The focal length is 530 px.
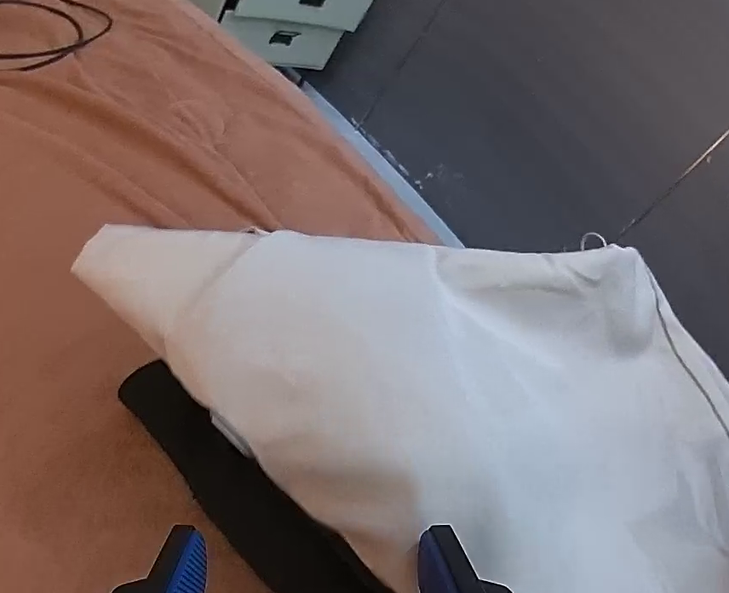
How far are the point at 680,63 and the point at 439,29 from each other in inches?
22.98

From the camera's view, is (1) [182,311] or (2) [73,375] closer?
(1) [182,311]

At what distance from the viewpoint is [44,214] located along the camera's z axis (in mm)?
249

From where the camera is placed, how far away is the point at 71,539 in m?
0.168

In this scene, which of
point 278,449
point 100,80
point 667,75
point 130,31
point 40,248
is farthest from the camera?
point 667,75

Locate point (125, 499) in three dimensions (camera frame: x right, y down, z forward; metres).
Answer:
(-0.100, 0.083, 0.190)

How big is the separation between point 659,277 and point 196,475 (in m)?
1.107

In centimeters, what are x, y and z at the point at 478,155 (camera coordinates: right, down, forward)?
(28.2, -35.3, 123.7)

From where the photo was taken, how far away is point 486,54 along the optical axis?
1.142 meters

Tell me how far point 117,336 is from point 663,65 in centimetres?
113.1

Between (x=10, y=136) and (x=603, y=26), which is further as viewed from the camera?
(x=603, y=26)

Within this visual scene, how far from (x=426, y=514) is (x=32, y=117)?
33.1 centimetres

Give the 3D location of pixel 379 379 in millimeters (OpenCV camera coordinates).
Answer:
(4, 23, 142)

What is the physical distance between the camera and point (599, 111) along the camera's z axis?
40.16 inches

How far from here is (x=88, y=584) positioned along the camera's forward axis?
160 mm

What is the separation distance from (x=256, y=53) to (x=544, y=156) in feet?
2.372

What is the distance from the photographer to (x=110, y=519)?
181 mm

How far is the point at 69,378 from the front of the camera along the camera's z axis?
207 millimetres

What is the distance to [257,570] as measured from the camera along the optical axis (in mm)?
195

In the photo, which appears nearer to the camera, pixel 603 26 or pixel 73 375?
pixel 73 375

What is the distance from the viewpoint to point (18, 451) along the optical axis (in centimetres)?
17.6

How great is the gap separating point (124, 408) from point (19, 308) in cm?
7.5

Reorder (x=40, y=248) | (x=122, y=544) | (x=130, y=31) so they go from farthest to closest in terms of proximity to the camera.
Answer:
(x=130, y=31)
(x=40, y=248)
(x=122, y=544)
